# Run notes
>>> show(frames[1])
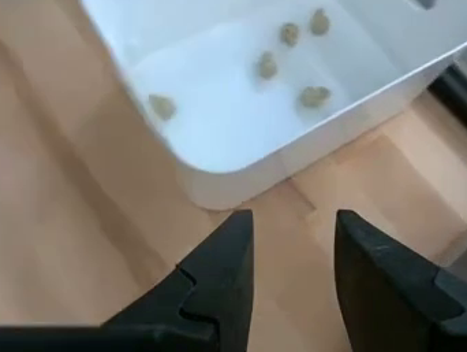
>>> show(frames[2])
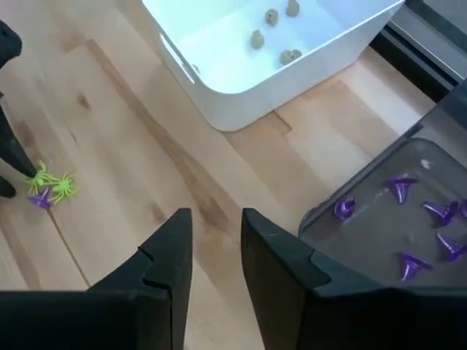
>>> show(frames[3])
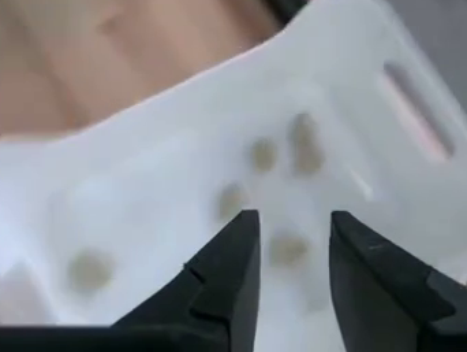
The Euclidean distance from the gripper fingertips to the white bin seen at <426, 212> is 5.6 inches.
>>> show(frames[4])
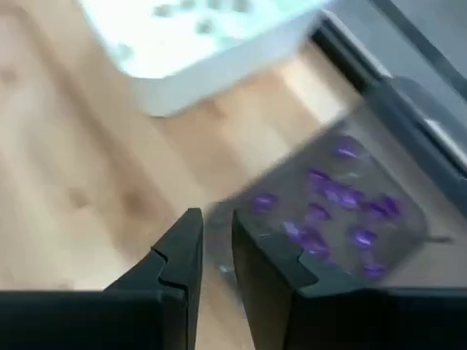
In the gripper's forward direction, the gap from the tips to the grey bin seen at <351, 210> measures 5.8 inches.
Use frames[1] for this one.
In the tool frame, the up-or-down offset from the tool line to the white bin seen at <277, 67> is 0.3 inches up.
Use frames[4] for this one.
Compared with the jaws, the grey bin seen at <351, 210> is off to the right.
